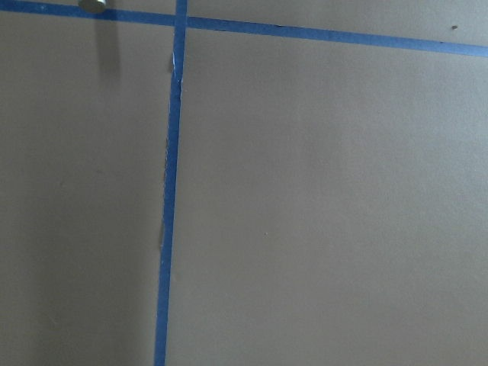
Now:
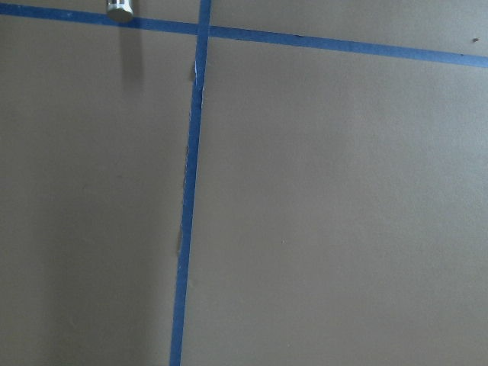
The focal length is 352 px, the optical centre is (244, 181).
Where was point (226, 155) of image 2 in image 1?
[207, 147]
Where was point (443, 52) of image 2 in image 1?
[422, 39]
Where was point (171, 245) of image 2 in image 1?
[153, 240]
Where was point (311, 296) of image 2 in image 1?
[296, 287]
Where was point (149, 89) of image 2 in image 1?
[126, 82]
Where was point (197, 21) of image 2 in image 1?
[174, 12]
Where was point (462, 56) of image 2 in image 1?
[441, 43]
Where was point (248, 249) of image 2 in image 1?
[232, 242]
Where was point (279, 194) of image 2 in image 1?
[261, 186]
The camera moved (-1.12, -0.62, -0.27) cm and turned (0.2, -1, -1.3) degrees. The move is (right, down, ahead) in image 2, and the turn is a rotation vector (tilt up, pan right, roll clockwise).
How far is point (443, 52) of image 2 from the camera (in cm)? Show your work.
Match in image 1: (422, 39)
Lens distortion: small
Without the rotation = (422, 39) rotated by (-0.2, 1, 1.3) degrees = (433, 43)
Parallax in x = 433 − 443 = -10 px
Pixels from centre = 433 − 244 = 189 px
Depth = (focal length × move right − pixels from centre × move ahead) ÷ parallax = (352 × (-1.12) − 189 × (-0.27)) ÷ (-10) = (-394.24 − (-51.03)) ÷ (-10) = -343.21 ÷ (-10) = 34.3 cm
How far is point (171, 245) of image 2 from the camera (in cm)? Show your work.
Match in image 1: (153, 240)
Lens distortion: small
Without the rotation = (153, 240) rotated by (-0.2, 1, 1.3) degrees = (158, 239)
Parallax in x = 158 − 171 = -13 px
Pixels from centre = 158 − 244 = -86 px
Depth = (focal length × move right − pixels from centre × move ahead) ÷ parallax = (352 × (-1.12) − (-86) × (-0.27)) ÷ (-13) = (-394.24 − 23.22) ÷ (-13) = -417.46 ÷ (-13) = 32.1 cm
